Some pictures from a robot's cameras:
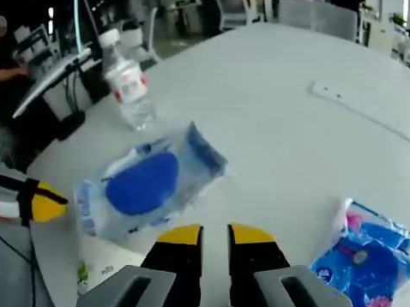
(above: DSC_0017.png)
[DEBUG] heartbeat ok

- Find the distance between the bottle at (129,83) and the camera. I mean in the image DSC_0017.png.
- 23.8 centimeters
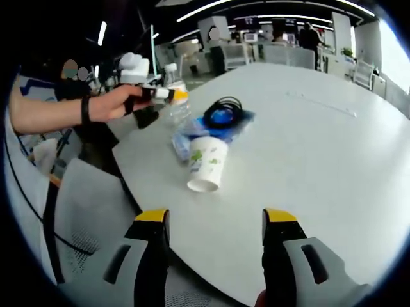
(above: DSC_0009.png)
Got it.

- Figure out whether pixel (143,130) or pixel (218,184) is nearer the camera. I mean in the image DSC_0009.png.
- Pixel (218,184)
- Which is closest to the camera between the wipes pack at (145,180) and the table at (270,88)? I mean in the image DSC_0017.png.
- The wipes pack
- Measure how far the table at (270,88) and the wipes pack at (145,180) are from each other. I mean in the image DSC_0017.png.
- 27.4 centimeters
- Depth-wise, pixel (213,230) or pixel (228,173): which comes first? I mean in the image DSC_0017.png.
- Pixel (213,230)
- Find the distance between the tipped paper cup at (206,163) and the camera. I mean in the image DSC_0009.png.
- 21.2 centimeters
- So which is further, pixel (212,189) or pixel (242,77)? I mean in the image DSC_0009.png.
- Pixel (242,77)
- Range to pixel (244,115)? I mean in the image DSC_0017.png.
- 28.2 centimeters
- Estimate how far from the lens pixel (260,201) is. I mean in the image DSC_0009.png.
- 19.8 centimeters
